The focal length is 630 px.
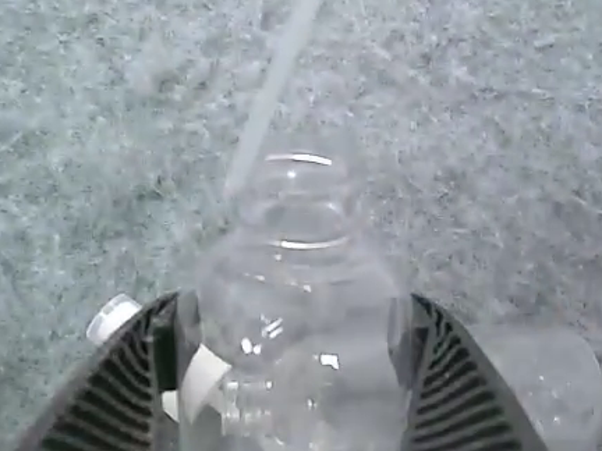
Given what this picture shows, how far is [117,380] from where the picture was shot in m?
0.101

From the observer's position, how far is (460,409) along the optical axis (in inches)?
3.73

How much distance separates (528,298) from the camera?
0.807 ft

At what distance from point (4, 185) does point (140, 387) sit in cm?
15.0

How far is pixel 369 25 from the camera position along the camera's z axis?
0.284 meters

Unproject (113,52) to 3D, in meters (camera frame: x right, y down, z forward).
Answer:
(-0.075, -0.069, 0.253)

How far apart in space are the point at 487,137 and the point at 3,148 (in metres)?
0.193

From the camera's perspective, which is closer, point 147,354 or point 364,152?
point 147,354

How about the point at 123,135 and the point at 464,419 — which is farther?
the point at 123,135

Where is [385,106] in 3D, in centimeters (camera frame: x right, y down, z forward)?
(3.6, -5.1, 26.8)

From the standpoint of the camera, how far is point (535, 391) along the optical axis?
0.229 m

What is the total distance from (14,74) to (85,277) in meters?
0.087

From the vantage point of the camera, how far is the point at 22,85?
241mm

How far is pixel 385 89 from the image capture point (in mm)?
271

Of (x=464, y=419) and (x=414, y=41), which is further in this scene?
(x=414, y=41)

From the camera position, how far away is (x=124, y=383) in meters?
0.101

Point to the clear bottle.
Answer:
[293, 362]

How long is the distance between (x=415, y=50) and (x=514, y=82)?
1.92 inches
